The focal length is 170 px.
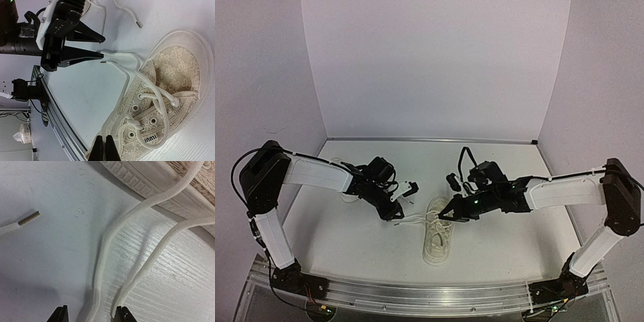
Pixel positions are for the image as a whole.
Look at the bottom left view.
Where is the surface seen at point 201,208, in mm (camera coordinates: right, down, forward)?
(61, -20, 96)

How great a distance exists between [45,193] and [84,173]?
1.33 inches

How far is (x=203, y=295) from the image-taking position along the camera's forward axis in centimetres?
13.6

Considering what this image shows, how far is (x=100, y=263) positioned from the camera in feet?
0.404

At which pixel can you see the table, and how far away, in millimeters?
[13, 171], 116 millimeters

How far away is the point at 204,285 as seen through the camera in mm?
136

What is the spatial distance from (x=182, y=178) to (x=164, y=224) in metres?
0.051

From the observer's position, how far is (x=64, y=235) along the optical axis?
0.121 metres

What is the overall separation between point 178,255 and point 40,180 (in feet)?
0.417

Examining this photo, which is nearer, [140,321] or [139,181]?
[139,181]

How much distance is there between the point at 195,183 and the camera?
3.31 inches

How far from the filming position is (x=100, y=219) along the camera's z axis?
0.125 meters

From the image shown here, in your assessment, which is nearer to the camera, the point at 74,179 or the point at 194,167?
the point at 194,167

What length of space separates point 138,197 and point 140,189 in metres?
0.014

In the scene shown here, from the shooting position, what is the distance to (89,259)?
0.124m

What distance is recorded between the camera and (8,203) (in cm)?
11.6

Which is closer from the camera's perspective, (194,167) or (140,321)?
(194,167)

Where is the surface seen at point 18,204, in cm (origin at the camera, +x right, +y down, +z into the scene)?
(-7.0, -2.8, 11.7)
